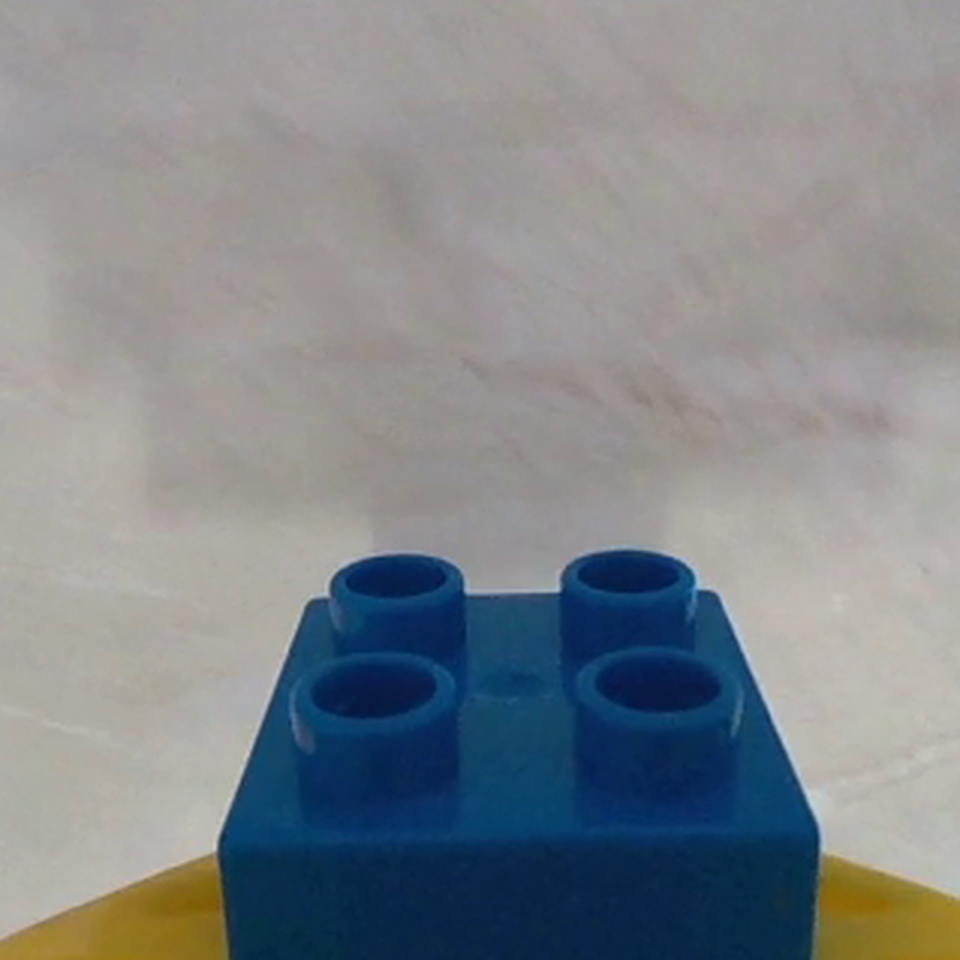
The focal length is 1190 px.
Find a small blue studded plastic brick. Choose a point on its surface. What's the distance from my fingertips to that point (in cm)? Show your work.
Where the fingertips would meet: at (522, 911), depth: about 9.3 cm
Small blue studded plastic brick: at (519, 835), depth: about 6.4 cm
Forward = object depth - fingertip depth = 6.4 - 9.3 = -2.9 cm
Right of the fingertips: about 0.0 cm
Down from the fingertips: about -1.5 cm
Straight-line distance = sqrt(forward^2 + right^2 + down^2) = sqrt((-2.9)^2 + 0.0^2 + (-1.5)^2) = 3.3 cm
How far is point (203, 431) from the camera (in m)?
0.130
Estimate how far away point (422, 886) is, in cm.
6.4
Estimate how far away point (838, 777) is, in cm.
14.1
